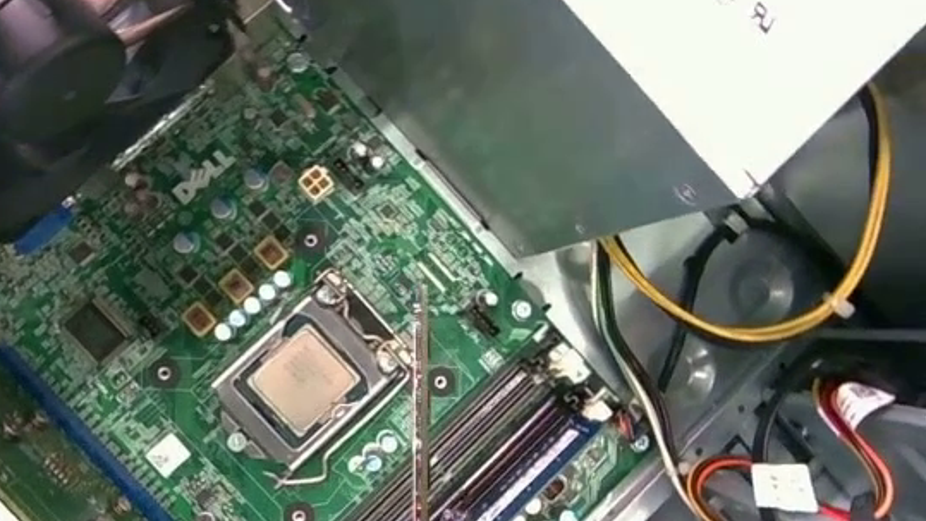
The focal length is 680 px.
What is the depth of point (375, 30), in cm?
22.0
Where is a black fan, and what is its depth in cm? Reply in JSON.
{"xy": [33, 55], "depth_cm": 14.7}
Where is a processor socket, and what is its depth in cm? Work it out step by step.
Position in the image: (308, 382)
Edge pixels: (251, 438), (377, 317)
Apparent size = √((377 - 251)² + (438 - 317)²) = 175 px
Actual size ≈ 6.6 cm
Depth = focal length · actual size / apparent size = 680 · 6.6 / 175 = 25.6 cm
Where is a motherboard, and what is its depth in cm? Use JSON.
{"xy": [126, 425], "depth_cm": 25.6}
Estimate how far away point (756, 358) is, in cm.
29.1
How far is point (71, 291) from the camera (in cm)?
25.6
